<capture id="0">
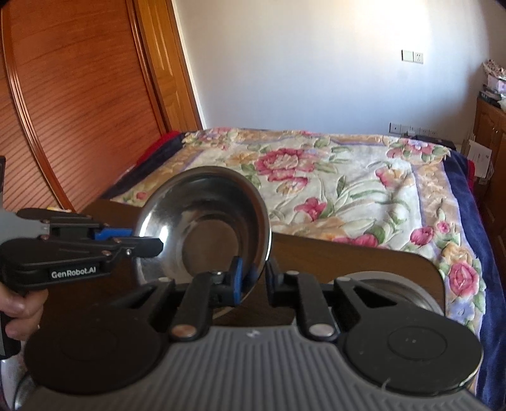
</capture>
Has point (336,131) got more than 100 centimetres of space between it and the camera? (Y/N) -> Y
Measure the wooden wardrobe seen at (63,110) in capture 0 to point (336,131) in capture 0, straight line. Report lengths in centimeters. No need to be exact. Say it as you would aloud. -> one hundred eighty-two centimetres
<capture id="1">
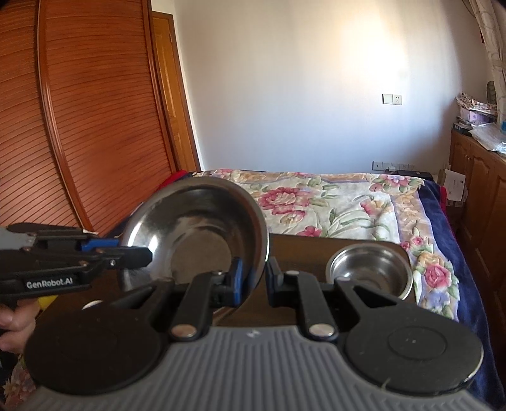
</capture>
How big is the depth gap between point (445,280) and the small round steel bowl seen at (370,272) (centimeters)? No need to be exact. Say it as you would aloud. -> twenty-one centimetres
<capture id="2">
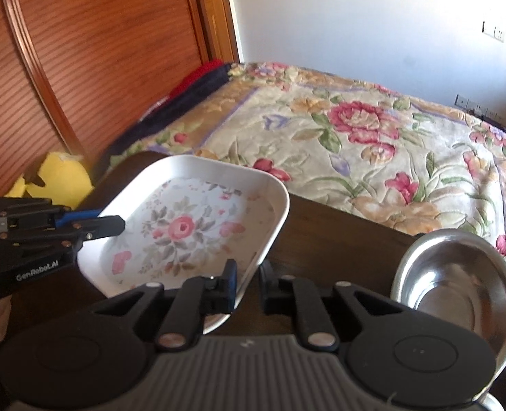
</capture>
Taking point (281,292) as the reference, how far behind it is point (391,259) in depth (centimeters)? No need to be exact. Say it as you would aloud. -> ten centimetres
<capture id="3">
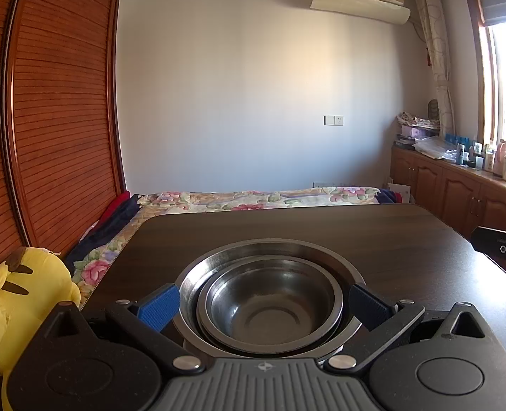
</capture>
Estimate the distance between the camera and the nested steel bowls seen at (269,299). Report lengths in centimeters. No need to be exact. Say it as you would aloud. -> twenty-seven centimetres
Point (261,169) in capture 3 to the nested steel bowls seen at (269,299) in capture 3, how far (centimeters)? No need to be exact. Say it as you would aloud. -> two hundred one centimetres
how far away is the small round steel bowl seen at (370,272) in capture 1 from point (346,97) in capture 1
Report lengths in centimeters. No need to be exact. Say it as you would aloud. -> one hundred seventy-six centimetres
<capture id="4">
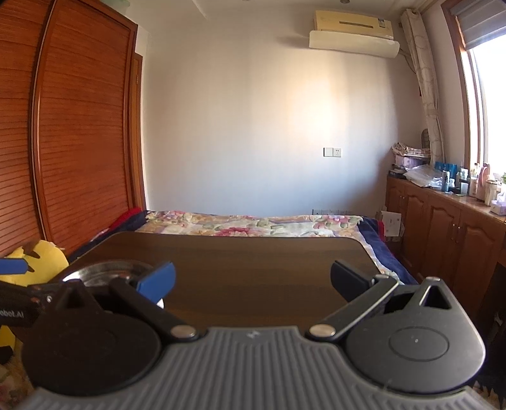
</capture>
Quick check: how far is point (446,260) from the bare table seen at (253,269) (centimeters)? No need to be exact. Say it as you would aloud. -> one hundred thirty-four centimetres
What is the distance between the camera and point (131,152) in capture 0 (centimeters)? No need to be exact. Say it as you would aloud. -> one hundred five centimetres
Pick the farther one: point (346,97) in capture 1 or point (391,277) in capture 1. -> point (346,97) in capture 1
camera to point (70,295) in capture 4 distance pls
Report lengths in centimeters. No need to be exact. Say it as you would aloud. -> six centimetres
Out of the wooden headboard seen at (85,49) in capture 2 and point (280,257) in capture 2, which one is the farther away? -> the wooden headboard seen at (85,49) in capture 2
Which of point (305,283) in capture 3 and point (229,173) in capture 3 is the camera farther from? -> point (229,173) in capture 3
